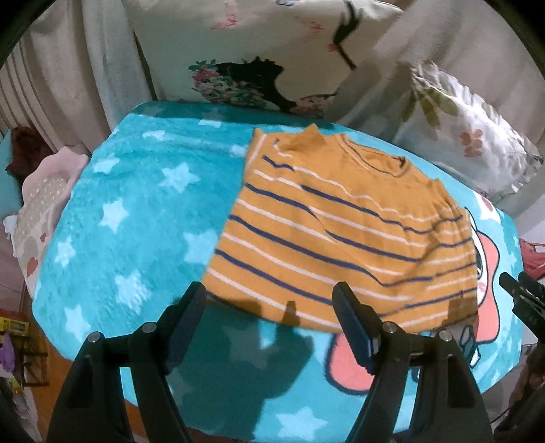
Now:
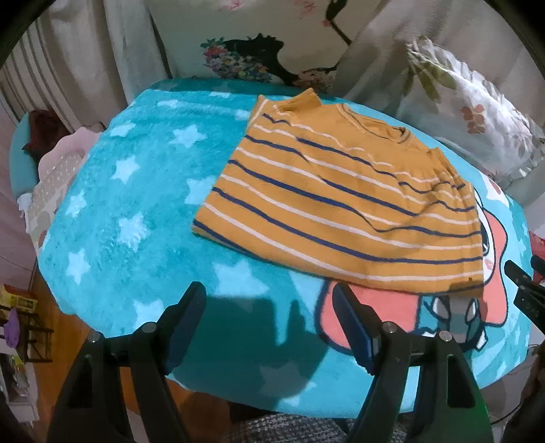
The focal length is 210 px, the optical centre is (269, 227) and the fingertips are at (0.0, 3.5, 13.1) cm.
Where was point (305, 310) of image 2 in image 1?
[314, 362]
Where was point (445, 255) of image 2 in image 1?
[443, 293]
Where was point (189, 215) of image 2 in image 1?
[192, 276]
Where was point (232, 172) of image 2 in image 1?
[235, 231]
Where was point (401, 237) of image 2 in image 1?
[407, 290]
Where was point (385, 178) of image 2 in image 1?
[391, 228]
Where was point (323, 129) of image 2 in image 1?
[329, 174]
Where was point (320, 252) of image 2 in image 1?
[328, 313]
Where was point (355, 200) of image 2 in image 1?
[362, 254]
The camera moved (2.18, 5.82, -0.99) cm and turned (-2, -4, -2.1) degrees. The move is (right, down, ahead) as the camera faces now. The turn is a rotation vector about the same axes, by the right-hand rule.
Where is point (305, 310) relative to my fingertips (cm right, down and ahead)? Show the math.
Match in image 1: (314, 362)
Lens distortion: too large to triangulate
Estimated depth ≈ 20.0 cm
Right of the camera ≈ 3.6 cm
Down from the camera ≈ 8.5 cm
From the fingertips = (right, down, depth) - fingertips = (3.6, 8.5, 20.0) - (0.0, 3.5, 13.1) = (3.6, 5.0, 6.9) cm
Between the fingers? no
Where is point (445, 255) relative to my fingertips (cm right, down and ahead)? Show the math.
Match in image 1: (443, 293)
Lens distortion: too large to triangulate
Estimated depth ≈ 20.6 cm
Right of the camera ≈ 23.6 cm
Down from the camera ≈ 3.7 cm
From the fingertips = (right, down, depth) - fingertips = (23.6, 3.7, 20.6) - (0.0, 3.5, 13.1) = (23.6, 0.2, 7.5) cm
Between the fingers? no
